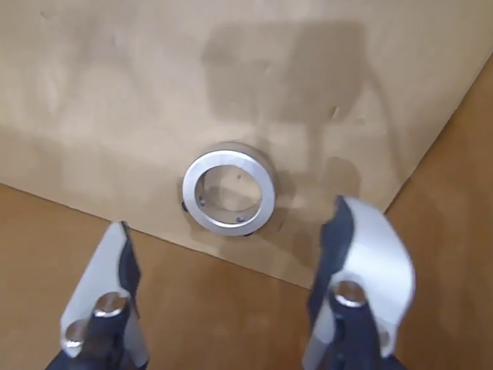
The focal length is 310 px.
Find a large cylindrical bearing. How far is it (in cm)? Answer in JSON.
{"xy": [234, 223], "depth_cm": 17.6}
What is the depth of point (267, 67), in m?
0.140
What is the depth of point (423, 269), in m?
0.123
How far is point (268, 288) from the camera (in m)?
0.198
